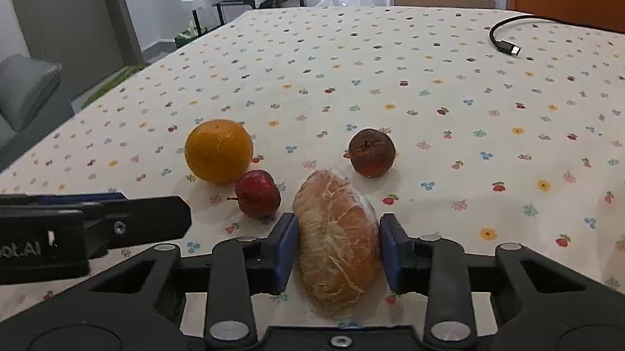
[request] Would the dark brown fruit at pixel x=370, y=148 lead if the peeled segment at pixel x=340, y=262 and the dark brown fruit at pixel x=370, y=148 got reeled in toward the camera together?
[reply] no
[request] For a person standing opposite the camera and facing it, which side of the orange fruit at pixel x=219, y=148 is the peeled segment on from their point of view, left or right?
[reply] left
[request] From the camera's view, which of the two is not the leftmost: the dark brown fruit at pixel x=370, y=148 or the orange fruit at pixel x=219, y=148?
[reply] the dark brown fruit
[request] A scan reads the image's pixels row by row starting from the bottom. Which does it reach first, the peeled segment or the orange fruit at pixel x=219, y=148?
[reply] the peeled segment
